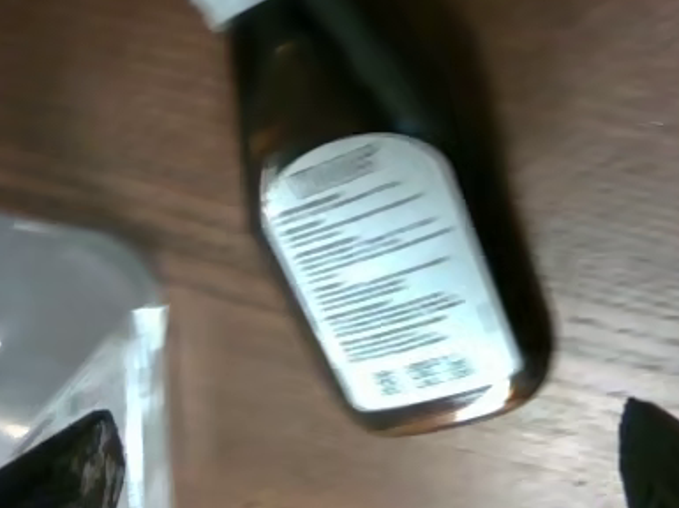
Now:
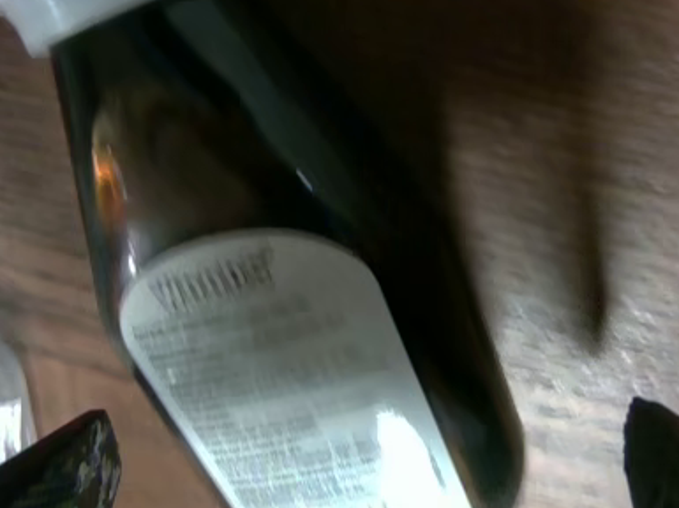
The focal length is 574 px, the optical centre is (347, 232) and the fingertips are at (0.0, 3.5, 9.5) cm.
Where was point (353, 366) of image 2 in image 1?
[429, 233]
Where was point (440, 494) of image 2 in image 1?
[490, 341]
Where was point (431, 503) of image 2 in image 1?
[483, 348]
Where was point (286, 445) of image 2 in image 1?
[377, 301]
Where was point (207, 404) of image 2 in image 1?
[321, 268]
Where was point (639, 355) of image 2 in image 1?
[647, 267]
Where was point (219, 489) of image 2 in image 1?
[322, 346]
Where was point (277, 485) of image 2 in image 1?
[368, 337]
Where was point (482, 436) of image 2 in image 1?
[520, 300]
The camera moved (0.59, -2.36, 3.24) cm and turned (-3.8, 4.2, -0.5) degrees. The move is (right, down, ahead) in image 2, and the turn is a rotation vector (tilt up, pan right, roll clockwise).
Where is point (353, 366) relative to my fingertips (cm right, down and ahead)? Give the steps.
Match in image 1: (429, 233)
Lens distortion: small
With the camera's turn undone = (429, 233) rotated by (3.8, -4.2, 0.5) degrees = (387, 196)
Shift in y = 196 - 366 = -170 px
Pixels from centre = 196 - 232 = -36 px
Depth = (focal length × move down - pixels from centre × move ahead) / shift = (574 × (-2.36) - (-36) × 3.24) / (-170) = (-1354.64 - (-116.64)) / (-170) = -1238 / (-170) = 7.3 cm
Right of the camera = (x - centre x) × depth / focal length = (353 - 347) × 7.3 / 574 = 0.1 cm
Down from the camera = (y - centre y) × depth / focal length = (366 - 232) × 7.3 / 574 = 1.7 cm
From the fingertips = (right, down, depth) - fingertips = (0.1, 1.7, 7.3) - (0.0, 3.5, 9.5) = (0.1, -1.8, -2.2) cm
Between the fingers? no
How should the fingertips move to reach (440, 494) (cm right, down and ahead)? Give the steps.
Match in image 1: (490, 341)
Lens distortion: small
With the camera's turn undone = (490, 341) rotated by (3.8, -4.2, 0.5) degrees = (444, 302)
Shift in y = 302 - 494 = -192 px
Pixels from centre = 302 - 232 = 70 px
Depth = (focal length × move down - pixels from centre × move ahead) / shift = (574 × (-2.36) - 70 × 3.24) / (-192) = (-1354.64 - 226.8) / (-192) = -1581.44 / (-192) = 8.2 cm
Right of the camera = (x - centre x) × depth / focal length = (440 - 347) × 8.2 / 574 = 1.3 cm
Down from the camera = (y - centre y) × depth / focal length = (494 - 232) × 8.2 / 574 = 3.7 cm
From the fingertips = (right, down, depth) - fingertips = (1.3, 3.7, 8.2) - (0.0, 3.5, 9.5) = (1.3, 0.2, -1.3) cm
Between the fingers? yes
